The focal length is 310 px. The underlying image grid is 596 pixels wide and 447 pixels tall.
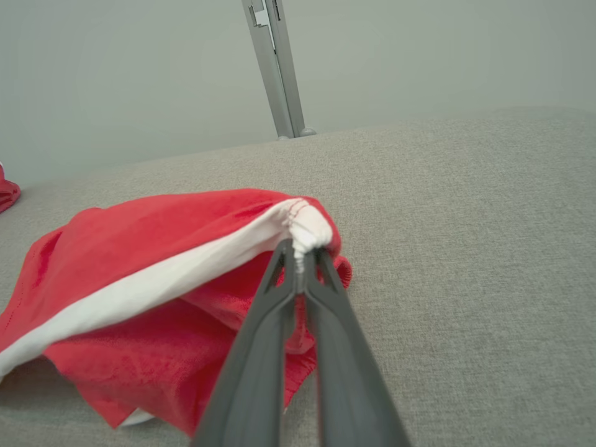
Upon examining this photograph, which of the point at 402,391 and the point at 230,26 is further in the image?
the point at 230,26

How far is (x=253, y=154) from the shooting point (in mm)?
387

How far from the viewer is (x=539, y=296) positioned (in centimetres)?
17.1

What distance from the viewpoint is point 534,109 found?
1.122 feet

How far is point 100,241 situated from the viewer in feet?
0.508

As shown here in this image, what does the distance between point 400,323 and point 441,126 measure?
0.849 ft

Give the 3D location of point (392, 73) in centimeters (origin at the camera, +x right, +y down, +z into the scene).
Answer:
(18.9, -29.7, 60.5)

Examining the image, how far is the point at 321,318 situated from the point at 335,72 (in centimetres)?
63.7

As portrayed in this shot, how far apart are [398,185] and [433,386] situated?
0.537 feet

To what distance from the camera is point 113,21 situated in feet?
1.877

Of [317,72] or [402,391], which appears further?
[317,72]

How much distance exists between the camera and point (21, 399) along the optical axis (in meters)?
0.182

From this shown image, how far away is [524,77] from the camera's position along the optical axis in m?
0.589

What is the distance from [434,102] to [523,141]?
0.389 meters

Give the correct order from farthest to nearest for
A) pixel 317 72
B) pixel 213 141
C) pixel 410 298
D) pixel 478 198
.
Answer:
1. pixel 213 141
2. pixel 317 72
3. pixel 478 198
4. pixel 410 298

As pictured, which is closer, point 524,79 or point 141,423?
point 141,423

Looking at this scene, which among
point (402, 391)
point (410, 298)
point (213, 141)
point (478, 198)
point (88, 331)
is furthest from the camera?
point (213, 141)

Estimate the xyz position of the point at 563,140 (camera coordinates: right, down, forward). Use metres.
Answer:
(0.249, -0.078, 0.284)

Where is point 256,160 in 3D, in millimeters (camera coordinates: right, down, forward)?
(-48, -75, 364)

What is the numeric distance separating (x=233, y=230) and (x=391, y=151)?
0.253 m

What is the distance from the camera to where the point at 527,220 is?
21.4 cm

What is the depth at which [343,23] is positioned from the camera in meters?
0.558

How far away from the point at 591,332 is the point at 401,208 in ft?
0.431
